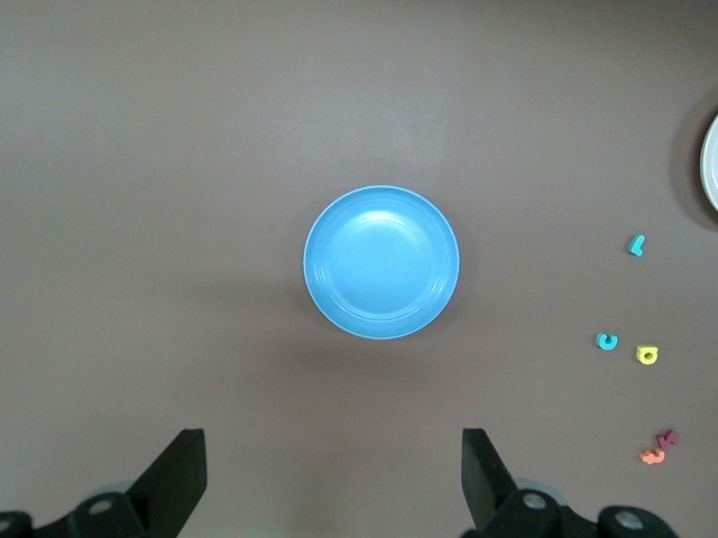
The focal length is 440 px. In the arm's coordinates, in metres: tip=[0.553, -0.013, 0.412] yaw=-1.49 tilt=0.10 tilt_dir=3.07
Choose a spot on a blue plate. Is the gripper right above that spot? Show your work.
Blue plate: at (381, 261)
Where the gripper would land: (359, 262)
Error right in the picture ≈ 0.029 m
Error up in the picture ≈ 0.000 m
Picture right, in the arm's axes = (cos(yaw), sin(yaw)) = (cos(-1.49), sin(-1.49)) = (0.081, -0.997)
Picture up, in the arm's axes = (-sin(yaw), cos(yaw)) = (0.997, 0.081)
Move = error right · picture right + error up · picture up = 0.029 · (0.081, -0.997) + 0.000 · (0.997, 0.081) = (0.002, -0.029) m
Target = tip + move = (0.553, -0.013) + (0.002, -0.029) = (0.555, -0.042) m
Length of the move = √(0.002² + (-0.029)²) = 0.029 m
Lined up (within 0.02 m)? 0.029 ≥ 0.02, so no
